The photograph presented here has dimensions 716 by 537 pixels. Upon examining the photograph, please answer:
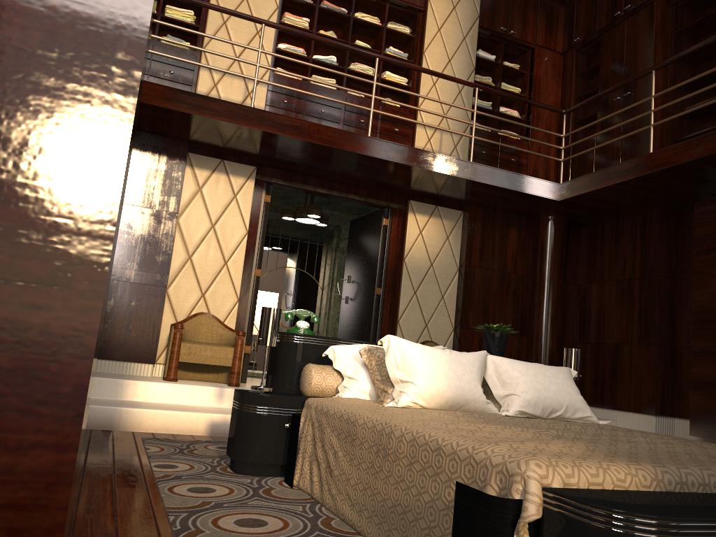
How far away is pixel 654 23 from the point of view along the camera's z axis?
18.9 ft

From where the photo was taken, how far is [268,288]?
730 cm

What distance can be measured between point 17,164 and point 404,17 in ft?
21.1

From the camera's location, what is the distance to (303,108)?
570 cm

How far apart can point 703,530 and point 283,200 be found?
6.28m

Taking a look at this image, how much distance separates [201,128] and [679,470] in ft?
13.6

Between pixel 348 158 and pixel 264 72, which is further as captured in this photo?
pixel 264 72

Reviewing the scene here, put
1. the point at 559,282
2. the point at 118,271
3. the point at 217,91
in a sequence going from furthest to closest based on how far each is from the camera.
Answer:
the point at 559,282
the point at 217,91
the point at 118,271

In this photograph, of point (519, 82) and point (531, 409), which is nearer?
point (531, 409)

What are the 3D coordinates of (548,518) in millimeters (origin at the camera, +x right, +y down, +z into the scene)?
(387, 508, 1259)

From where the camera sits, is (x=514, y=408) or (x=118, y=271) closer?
(x=514, y=408)

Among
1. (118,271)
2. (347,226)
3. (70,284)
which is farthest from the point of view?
(347,226)

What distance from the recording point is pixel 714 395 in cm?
448

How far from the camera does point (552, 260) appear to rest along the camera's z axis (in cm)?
593

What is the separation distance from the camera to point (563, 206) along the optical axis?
19.2 ft

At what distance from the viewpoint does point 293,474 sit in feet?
8.45

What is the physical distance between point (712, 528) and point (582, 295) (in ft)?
17.9

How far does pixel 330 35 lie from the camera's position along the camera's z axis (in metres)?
5.98

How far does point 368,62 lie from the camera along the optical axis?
636 centimetres

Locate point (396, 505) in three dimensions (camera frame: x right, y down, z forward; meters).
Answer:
(0.11, 0.69, 1.79)

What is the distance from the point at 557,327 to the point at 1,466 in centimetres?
575

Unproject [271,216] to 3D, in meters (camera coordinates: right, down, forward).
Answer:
(-1.00, -0.60, 7.20)

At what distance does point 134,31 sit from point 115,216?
196mm
